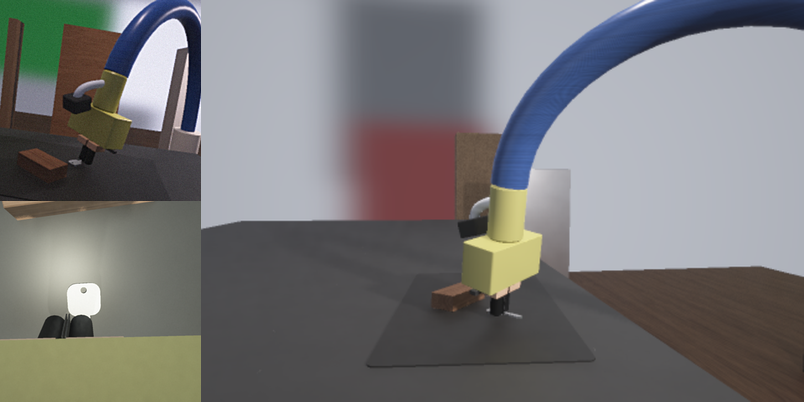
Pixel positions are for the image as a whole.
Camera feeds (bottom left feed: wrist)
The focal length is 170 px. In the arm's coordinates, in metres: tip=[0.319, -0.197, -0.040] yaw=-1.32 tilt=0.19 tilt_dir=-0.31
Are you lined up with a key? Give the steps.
Key: at (84, 299)
Going straight down, the gripper lands at: (68, 322)
Gap right in the picture ~ 0.011 m
Gap up in the picture ~ 0.016 m
Picture right, in the arm's axes = (cos(yaw), sin(yaw)) = (cos(-1.32), sin(-1.32)) = (0.248, -0.969)
Picture up, in the arm's axes = (-sin(yaw), cos(yaw)) = (0.969, 0.248)
Move = gap right * picture right + gap up * picture up = 0.011 * (0.248, -0.969) + 0.016 * (0.969, 0.248) = (0.018, -0.007) m
Target = tip + move = (0.319, -0.197) + (0.018, -0.007) = (0.337, -0.204) m
Distance to move = sqrt(0.018**2 + (-0.007)**2) = 0.019 m
Lined up (within 0.02 m)? 0.019 < 0.02, so yes
